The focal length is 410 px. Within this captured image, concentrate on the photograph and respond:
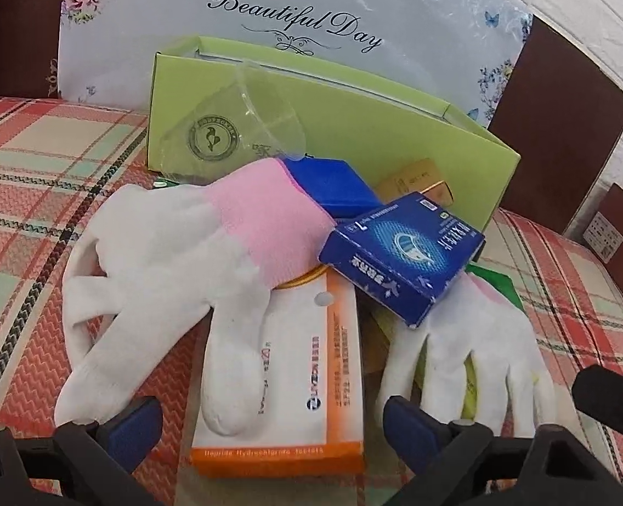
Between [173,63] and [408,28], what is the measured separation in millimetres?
254

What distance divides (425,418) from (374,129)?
0.21 meters

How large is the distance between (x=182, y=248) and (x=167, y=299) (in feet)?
0.09

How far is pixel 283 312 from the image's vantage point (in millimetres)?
176

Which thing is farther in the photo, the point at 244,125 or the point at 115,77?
the point at 115,77

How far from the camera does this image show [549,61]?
0.38 meters

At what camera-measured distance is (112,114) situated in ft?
1.18

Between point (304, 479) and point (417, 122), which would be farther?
point (417, 122)

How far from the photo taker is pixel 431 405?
14.8 cm

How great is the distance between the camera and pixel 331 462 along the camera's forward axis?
0.13 m

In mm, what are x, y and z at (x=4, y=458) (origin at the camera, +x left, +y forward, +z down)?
(65, 60, 43)

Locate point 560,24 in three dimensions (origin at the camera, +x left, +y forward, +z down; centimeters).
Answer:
(-30.9, 37.3, -28.8)

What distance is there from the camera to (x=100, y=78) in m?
0.37

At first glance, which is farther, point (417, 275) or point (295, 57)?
point (295, 57)

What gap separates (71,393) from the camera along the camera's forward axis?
0.13 metres

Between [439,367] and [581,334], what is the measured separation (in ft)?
0.92

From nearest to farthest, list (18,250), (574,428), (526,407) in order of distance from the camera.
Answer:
(526,407) → (18,250) → (574,428)

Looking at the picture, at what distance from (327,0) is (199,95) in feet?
0.65

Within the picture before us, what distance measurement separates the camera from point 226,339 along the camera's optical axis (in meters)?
0.15

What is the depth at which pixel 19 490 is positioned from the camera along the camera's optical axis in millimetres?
50

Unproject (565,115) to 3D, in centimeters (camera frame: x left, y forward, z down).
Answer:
(-32.3, 42.4, -18.3)

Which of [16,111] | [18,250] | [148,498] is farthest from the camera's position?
[16,111]

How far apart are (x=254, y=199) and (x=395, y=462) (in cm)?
14.3
